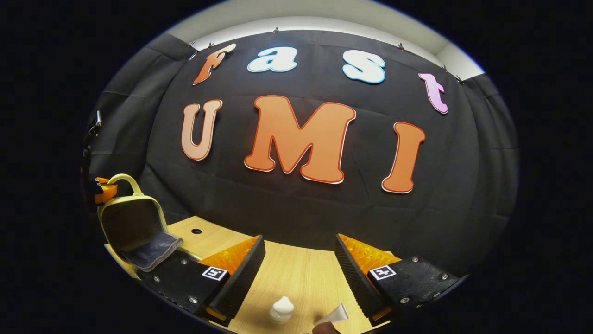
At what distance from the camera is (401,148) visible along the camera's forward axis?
0.439 metres

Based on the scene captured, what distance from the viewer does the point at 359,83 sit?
43.6 centimetres

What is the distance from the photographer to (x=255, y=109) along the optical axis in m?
0.499

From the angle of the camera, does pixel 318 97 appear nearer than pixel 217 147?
Yes

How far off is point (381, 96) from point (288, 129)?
382 mm

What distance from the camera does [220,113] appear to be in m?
0.519

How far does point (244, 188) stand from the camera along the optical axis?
21.58 inches

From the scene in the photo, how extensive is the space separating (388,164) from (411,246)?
53.0 cm

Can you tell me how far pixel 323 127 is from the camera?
0.469 meters

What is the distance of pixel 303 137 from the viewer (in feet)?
1.580

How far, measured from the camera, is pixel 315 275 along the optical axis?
41.4cm

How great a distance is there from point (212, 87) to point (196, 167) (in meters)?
0.438

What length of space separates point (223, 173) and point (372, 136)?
23.15 inches

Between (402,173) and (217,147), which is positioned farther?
(217,147)

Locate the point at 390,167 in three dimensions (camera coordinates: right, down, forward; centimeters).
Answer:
(33.2, -1.5, 45.7)

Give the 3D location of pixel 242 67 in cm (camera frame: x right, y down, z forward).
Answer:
(-25.5, -54.5, 49.4)

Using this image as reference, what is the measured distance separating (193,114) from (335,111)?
63.2 centimetres

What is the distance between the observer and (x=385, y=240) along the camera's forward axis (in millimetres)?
517

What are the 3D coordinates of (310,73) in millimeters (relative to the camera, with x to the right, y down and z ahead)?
(50, -432, 464)

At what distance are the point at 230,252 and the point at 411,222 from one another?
2.312ft
